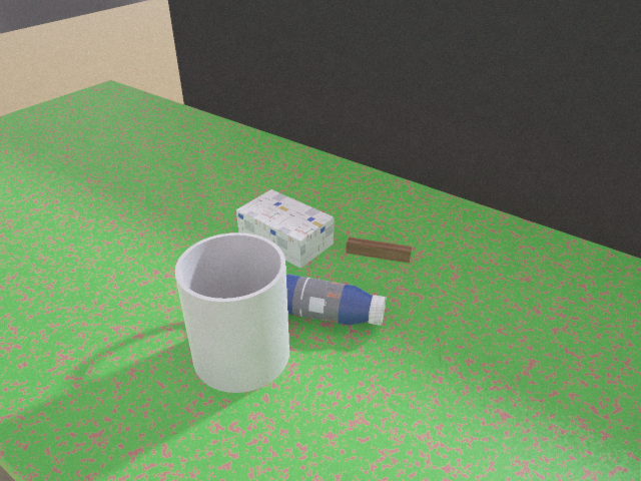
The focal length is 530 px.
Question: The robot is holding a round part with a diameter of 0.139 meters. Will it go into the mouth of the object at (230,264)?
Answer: no

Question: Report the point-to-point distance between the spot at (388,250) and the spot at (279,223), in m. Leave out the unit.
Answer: 0.136

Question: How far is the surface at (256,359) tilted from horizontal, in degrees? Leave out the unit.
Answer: 90

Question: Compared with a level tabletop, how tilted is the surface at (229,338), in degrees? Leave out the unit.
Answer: 90

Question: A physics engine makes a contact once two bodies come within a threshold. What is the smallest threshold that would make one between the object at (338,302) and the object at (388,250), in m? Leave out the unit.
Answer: 0.093

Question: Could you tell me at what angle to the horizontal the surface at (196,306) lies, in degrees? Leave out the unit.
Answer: 90

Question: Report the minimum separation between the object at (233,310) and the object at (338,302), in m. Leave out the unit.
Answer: 0.011

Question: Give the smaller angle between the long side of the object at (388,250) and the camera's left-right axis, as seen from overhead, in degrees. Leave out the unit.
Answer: 14

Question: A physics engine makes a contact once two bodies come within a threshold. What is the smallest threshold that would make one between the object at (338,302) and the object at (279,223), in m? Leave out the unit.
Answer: 0.048

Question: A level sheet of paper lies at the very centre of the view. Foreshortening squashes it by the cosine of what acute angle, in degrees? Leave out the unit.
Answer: 54

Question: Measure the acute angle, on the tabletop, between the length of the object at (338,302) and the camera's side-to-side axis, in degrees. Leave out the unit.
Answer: 15

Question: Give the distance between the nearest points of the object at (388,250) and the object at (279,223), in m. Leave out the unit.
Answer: 0.020

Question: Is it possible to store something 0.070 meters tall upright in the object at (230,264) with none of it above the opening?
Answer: yes

